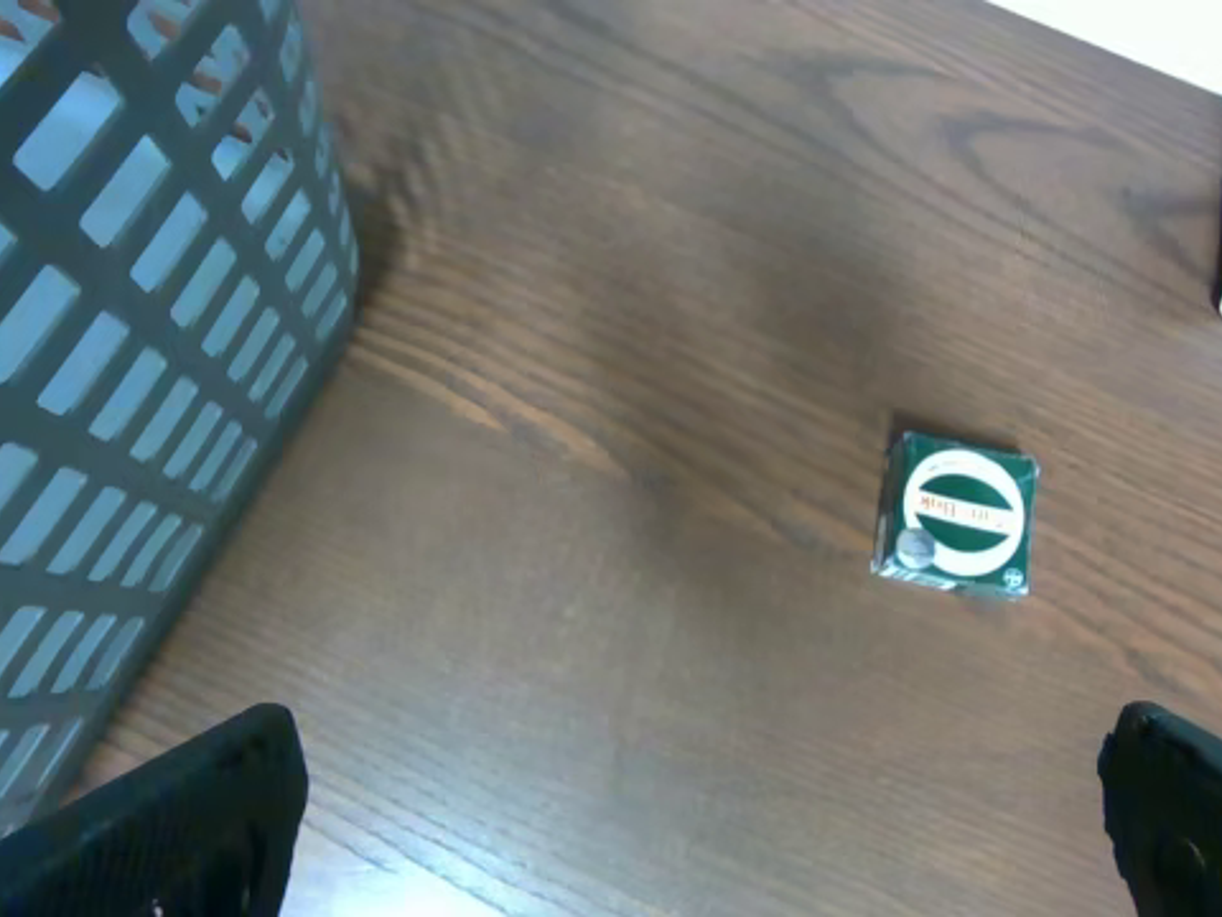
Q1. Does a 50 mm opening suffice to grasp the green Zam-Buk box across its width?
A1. no

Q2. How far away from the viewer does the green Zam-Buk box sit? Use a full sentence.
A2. The depth at the green Zam-Buk box is 366 mm.

